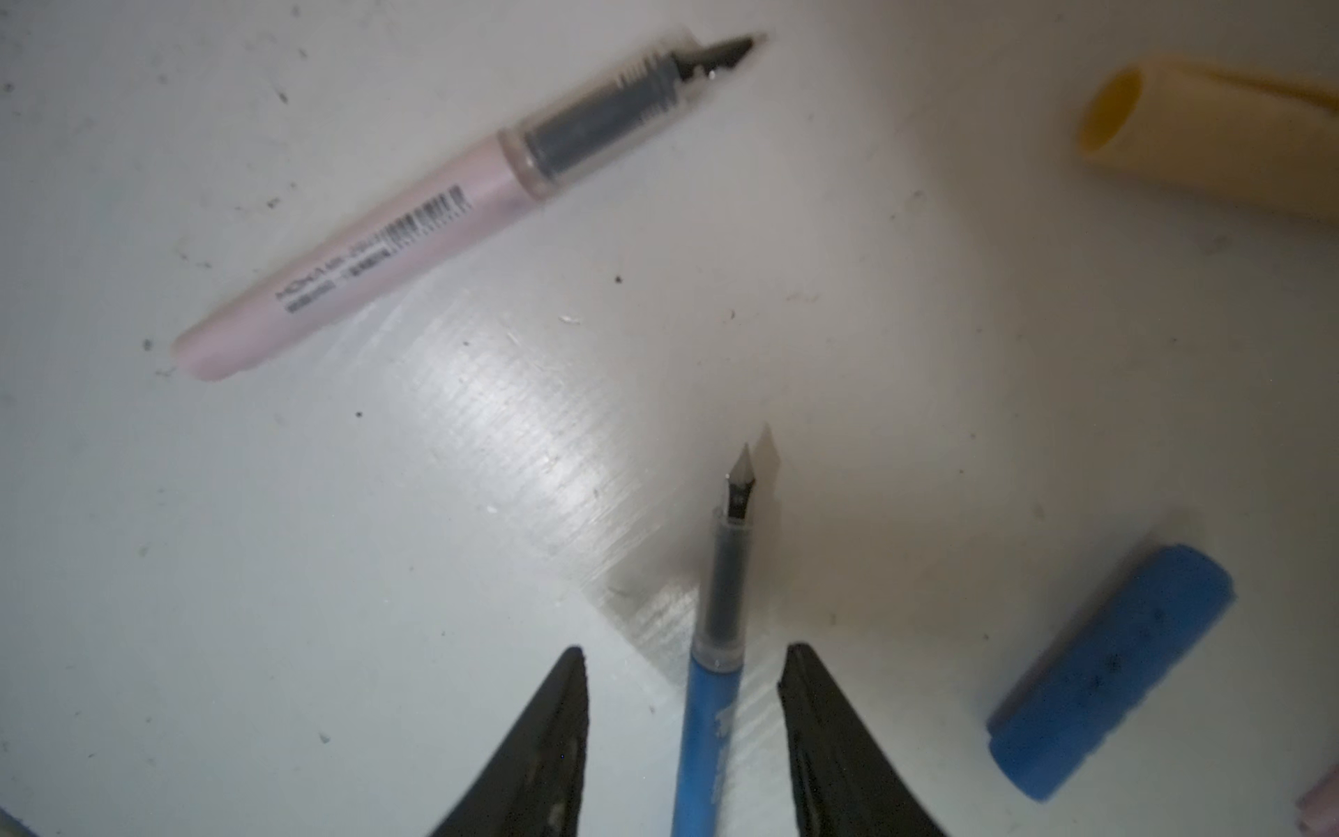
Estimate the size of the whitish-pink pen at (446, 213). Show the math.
Actual span ≈ 11.5 cm
Edge pixels: (191, 374), (714, 44)
Apparent span = √((714 − 191)² + (374 − 44)²) = 618 px
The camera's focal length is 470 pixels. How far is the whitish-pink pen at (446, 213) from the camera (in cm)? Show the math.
Distance = focal length × actual span ÷ apparent span = 470 × 11.5 ÷ 618 = 8.7 cm
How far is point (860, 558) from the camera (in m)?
0.101
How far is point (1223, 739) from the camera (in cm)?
10.6
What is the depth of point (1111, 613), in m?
0.095
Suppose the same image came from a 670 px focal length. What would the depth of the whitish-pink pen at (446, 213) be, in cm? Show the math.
Distance = focal length × actual span ÷ apparent span = 670 × 11.5 ÷ 618 = 12.5 cm
